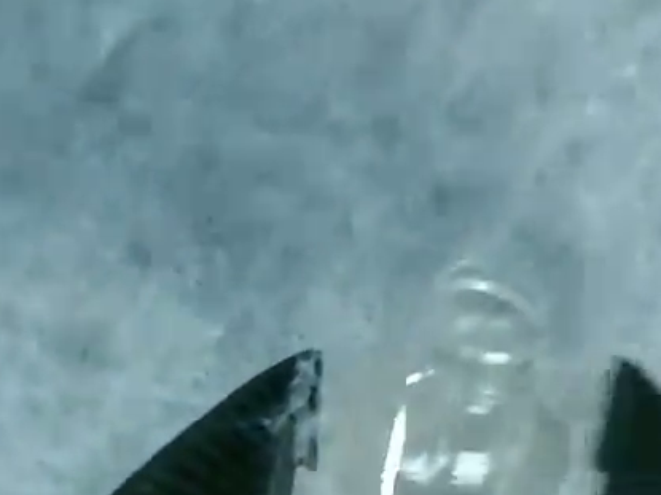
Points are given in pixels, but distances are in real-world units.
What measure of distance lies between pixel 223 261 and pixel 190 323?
0.050ft

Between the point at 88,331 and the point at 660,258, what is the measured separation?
103mm

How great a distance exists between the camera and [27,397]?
0.147 meters

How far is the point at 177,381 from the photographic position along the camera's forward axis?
140mm

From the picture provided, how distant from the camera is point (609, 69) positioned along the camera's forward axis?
0.103 meters

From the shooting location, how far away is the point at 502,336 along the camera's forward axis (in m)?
0.127

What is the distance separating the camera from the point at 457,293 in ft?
0.405

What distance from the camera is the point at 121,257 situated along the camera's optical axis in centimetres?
12.9

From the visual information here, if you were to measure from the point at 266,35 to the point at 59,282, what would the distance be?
0.060 m

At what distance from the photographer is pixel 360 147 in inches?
4.47

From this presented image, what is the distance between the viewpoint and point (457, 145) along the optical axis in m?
0.111

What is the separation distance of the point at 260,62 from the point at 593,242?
0.061 metres

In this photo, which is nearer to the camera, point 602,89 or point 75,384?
point 602,89

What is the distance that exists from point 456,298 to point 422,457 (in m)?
0.032

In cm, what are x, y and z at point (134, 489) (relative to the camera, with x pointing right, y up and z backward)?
(-2.4, -3.0, -9.3)

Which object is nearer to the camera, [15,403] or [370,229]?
[370,229]

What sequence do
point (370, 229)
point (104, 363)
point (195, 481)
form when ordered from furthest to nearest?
point (104, 363) > point (370, 229) > point (195, 481)

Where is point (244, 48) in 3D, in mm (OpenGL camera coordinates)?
(-13, 30, -109)

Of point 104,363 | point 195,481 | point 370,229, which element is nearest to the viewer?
point 195,481

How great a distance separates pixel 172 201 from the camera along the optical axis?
0.122 meters

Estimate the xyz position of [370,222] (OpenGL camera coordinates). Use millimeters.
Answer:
(7, 4, -119)

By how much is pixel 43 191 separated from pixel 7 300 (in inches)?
0.97

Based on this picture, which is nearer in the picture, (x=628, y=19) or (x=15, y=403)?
(x=628, y=19)
